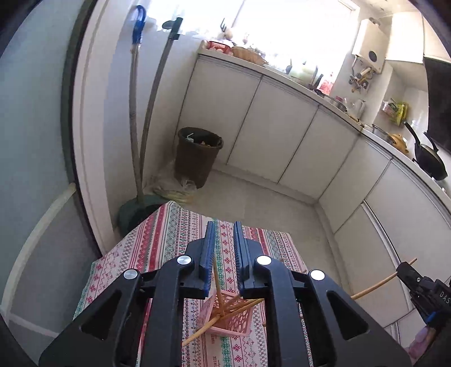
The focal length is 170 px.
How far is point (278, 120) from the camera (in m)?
0.999
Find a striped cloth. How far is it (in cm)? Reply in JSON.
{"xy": [162, 237], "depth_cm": 41.2}
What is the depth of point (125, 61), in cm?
30.8
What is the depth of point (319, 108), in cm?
91.1
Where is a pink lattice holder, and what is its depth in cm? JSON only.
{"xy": [237, 325], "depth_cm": 24.0}
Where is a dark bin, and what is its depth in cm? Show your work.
Pixel: (194, 158)
Edge pixels: (177, 149), (213, 163)
Span in the image = √((213 - 177)² + (163 - 149)²) = 39 px
True span ≈ 21.4 cm
Depth = focal length × true span / span in the image = 170 × 21.4 / 39 = 93.3 cm
